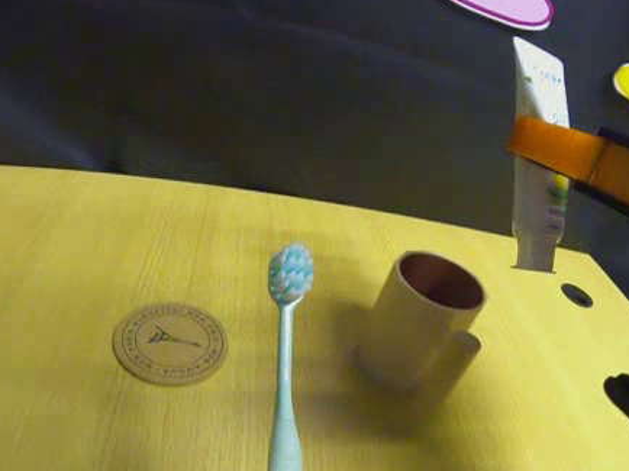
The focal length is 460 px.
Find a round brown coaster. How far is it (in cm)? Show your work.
Pixel: (170, 339)
Edges: (112, 344), (225, 344)
Span in pixels = 225 - 112 = 113 px
Actual span ≈ 9.2 cm
Depth = focal length × actual span / span in pixels = 460 × 9.2 / 113 = 37.5 cm
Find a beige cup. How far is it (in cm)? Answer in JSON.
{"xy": [415, 335], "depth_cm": 32.8}
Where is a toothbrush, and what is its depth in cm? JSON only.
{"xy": [293, 267], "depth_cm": 16.0}
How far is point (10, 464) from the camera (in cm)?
24.0
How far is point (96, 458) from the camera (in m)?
0.263
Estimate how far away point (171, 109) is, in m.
0.473
